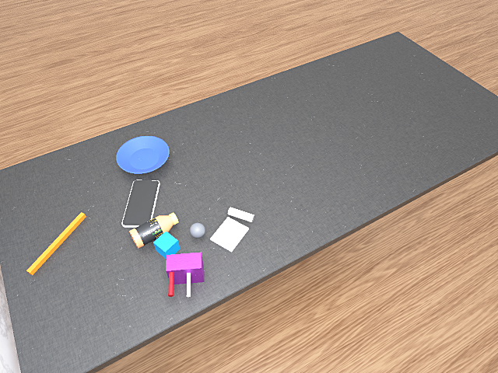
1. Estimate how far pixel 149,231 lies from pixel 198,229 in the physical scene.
About 12.0 cm
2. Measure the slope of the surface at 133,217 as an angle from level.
About 0 degrees
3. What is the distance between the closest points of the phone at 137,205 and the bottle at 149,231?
About 1.0 cm
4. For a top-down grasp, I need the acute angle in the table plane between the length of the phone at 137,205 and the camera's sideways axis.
About 88 degrees
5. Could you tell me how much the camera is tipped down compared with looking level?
About 51 degrees
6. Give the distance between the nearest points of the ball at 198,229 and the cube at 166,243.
About 4.1 cm
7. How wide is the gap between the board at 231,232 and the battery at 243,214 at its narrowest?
About 0.7 cm
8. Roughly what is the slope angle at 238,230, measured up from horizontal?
About 0 degrees
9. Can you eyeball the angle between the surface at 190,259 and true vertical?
About 90 degrees
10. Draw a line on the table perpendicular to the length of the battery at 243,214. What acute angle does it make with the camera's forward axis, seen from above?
About 22 degrees
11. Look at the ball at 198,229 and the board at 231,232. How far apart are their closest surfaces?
About 1.9 cm
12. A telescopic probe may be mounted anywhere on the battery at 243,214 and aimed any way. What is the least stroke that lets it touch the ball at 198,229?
About 7.7 cm
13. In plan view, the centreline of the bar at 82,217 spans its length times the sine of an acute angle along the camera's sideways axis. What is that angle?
About 26 degrees
